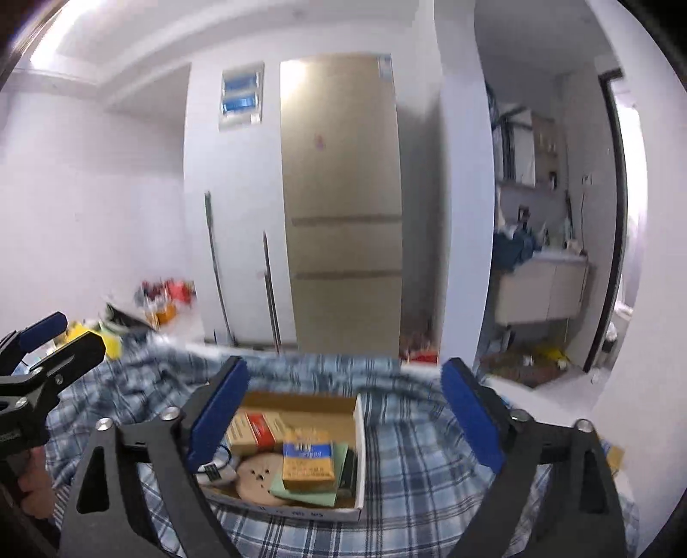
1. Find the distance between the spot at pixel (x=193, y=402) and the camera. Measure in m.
0.08 m
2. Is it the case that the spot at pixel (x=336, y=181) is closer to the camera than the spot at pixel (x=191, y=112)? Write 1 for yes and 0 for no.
1
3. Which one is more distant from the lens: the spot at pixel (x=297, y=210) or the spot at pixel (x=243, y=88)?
the spot at pixel (x=243, y=88)
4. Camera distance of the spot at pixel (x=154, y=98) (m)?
1.65 m
